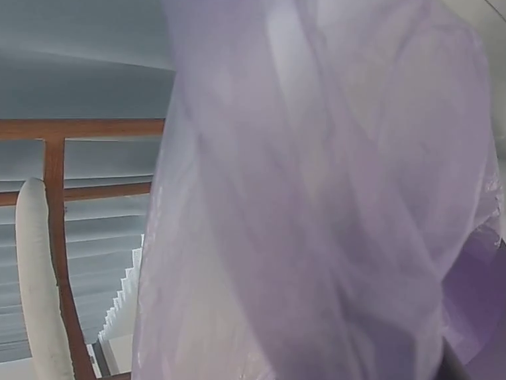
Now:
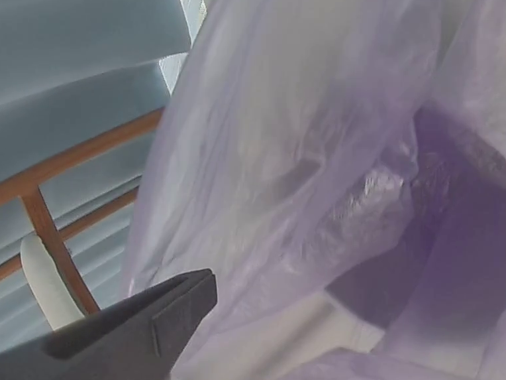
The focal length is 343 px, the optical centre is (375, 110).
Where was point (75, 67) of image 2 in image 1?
[140, 52]
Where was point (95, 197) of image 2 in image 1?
[106, 176]
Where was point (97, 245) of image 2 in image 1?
[89, 220]
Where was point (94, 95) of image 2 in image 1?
[145, 84]
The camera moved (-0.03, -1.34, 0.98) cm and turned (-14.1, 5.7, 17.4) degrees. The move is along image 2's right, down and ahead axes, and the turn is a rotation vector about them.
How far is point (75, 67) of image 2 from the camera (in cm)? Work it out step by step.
Same point in image 1: (140, 52)
Lens distortion: too large to triangulate
Estimated depth: about 42.4 cm
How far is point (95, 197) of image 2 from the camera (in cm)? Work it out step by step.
Same point in image 1: (106, 176)
Lens distortion: too large to triangulate
Estimated depth: about 63.3 cm
